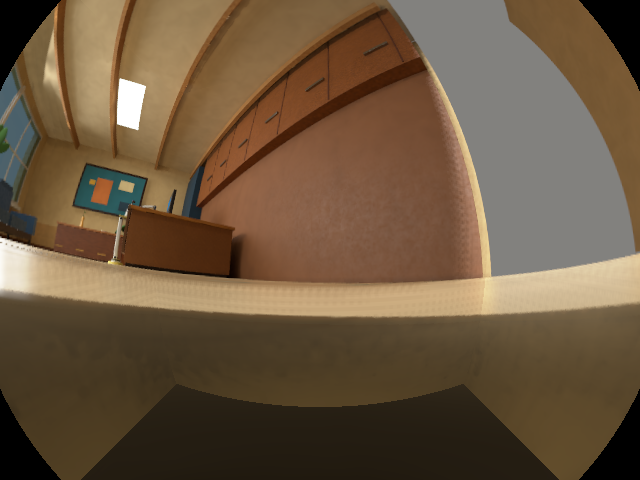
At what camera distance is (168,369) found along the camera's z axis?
0.08 meters

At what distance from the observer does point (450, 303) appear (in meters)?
0.02

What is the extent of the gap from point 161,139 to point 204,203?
274.9 cm

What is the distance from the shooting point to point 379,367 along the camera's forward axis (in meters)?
0.11

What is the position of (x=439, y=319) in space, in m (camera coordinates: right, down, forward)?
(0.160, 0.106, 0.239)

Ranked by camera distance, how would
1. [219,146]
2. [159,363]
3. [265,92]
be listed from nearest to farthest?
[159,363] → [265,92] → [219,146]

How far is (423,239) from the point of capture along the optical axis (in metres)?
1.51

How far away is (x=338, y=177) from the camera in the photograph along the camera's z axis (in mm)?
2224

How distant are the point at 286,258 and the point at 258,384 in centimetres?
255.5

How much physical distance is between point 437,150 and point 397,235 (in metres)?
0.82

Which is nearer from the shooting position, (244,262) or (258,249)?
(258,249)

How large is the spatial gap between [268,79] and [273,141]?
184.1 cm

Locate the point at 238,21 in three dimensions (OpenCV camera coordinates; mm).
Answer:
(-1390, -3725, 2042)

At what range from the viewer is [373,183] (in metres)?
1.91

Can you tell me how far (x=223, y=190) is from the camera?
15.744 ft

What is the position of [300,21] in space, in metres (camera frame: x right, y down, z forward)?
(-0.327, -3.670, 2.206)

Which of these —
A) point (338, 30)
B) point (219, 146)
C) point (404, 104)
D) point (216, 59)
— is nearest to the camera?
point (404, 104)

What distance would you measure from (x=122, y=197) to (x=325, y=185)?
764.3 cm

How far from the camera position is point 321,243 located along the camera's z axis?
2.24m

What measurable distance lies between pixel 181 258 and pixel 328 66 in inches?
141.52

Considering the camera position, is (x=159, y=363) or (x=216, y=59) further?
(x=216, y=59)

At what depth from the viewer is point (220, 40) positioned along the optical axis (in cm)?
236.3

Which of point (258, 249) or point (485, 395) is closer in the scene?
point (485, 395)
